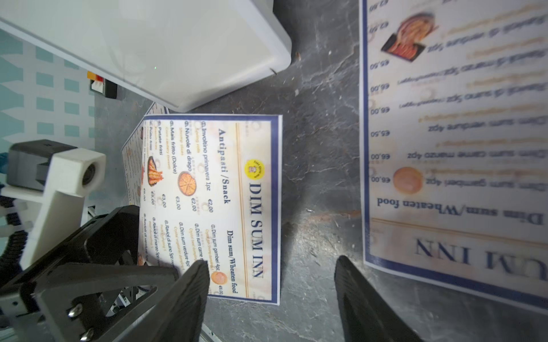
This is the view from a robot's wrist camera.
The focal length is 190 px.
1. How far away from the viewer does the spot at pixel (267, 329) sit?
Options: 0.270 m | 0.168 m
0.168 m
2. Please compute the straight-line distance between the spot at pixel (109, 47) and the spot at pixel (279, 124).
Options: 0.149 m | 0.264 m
0.149 m
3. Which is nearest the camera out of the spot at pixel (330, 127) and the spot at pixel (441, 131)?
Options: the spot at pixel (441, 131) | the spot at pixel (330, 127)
the spot at pixel (441, 131)
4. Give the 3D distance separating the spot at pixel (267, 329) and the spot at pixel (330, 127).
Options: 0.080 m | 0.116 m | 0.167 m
0.167 m
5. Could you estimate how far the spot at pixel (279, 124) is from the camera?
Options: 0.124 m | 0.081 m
0.124 m
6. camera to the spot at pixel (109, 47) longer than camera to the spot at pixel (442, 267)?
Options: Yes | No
Yes
